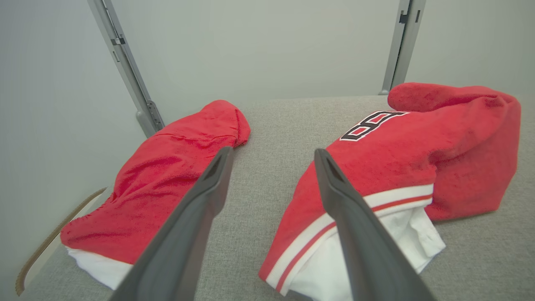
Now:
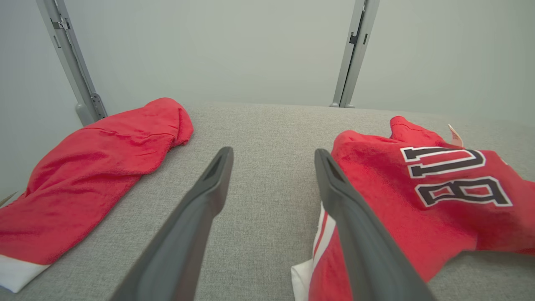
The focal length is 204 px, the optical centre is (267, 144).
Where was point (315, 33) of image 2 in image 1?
[360, 16]
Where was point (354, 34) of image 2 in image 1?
[405, 12]
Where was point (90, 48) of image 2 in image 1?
[143, 60]
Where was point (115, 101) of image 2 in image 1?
[170, 106]
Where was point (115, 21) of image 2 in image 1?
[162, 32]
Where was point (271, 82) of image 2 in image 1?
[314, 74]
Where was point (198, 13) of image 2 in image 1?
[238, 13]
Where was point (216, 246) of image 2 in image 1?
hidden
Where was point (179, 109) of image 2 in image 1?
[235, 111]
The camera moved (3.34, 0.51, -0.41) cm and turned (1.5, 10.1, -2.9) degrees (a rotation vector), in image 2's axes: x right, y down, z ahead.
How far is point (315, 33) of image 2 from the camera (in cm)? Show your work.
In image 1: (360, 16)
Lens distortion: small
Corrected for the turn = (360, 16) rotated by (-1.5, -10.1, 2.9) degrees = (324, 35)
Shift in x = 324 - 315 = 9 px, too small to triangulate
Estimated depth ≈ 69.7 cm
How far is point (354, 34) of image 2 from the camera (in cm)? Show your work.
In image 1: (405, 12)
Lens distortion: too large to triangulate
Estimated depth ≈ 70.1 cm
